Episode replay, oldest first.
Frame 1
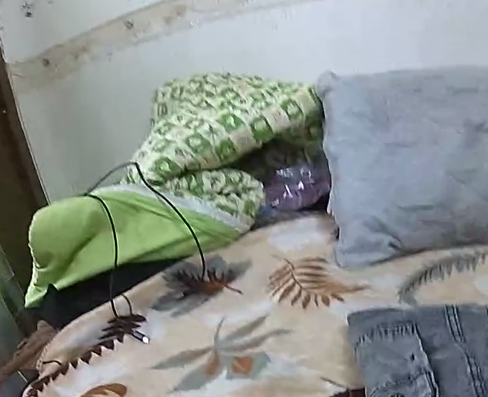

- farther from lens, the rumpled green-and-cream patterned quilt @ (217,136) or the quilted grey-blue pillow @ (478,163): rumpled green-and-cream patterned quilt
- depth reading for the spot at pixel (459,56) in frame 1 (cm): 92
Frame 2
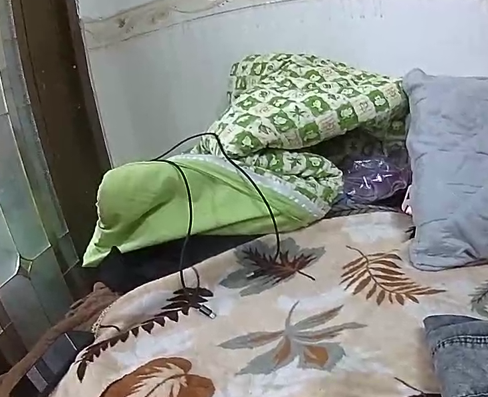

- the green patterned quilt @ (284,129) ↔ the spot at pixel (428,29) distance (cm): 52
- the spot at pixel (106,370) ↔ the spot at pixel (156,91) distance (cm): 92
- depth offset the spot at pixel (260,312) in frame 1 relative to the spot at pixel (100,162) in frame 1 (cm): -67
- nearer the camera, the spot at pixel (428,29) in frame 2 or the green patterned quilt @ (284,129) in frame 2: green patterned quilt @ (284,129) in frame 2
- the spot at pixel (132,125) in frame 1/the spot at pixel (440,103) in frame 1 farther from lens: spot at pixel (132,125) in frame 1
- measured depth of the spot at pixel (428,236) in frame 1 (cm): 60
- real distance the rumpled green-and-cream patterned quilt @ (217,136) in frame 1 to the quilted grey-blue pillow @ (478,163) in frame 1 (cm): 45
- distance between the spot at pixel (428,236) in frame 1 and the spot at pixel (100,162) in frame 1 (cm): 97
